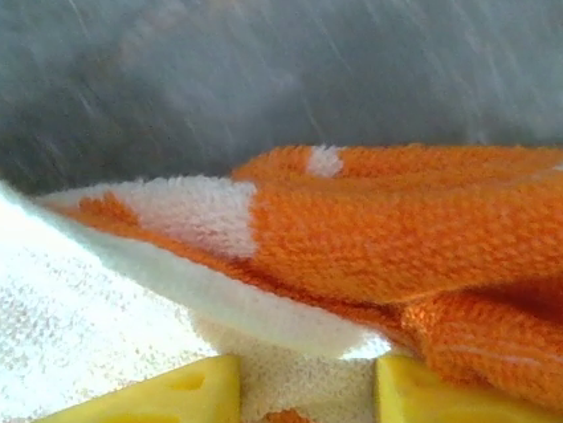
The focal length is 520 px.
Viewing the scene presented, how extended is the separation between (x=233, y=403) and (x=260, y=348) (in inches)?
0.43

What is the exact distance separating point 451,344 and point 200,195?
48 mm

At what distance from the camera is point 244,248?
0.086 meters

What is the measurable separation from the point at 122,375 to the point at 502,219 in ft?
0.229

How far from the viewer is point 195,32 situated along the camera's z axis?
0.094m

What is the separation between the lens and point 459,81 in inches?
3.47

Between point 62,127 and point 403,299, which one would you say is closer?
point 403,299

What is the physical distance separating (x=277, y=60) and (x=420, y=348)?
5.5 cm

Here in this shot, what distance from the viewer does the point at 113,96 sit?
100 mm

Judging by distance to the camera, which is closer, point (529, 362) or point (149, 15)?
point (529, 362)

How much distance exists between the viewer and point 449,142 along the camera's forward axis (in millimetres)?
91

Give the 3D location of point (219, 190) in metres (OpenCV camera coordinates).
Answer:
(-0.011, -0.004, 0.092)

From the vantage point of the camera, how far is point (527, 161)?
3.31 inches

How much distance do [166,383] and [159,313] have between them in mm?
13

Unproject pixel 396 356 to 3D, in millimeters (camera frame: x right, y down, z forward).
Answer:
(19, 24, 88)

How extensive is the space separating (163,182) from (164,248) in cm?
1.5

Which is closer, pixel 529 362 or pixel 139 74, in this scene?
pixel 529 362

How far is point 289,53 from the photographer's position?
9.2 centimetres

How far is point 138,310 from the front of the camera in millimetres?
91

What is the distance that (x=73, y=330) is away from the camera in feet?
0.309

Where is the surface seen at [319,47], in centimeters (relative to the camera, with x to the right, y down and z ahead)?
(0.7, -2.9, 9.1)
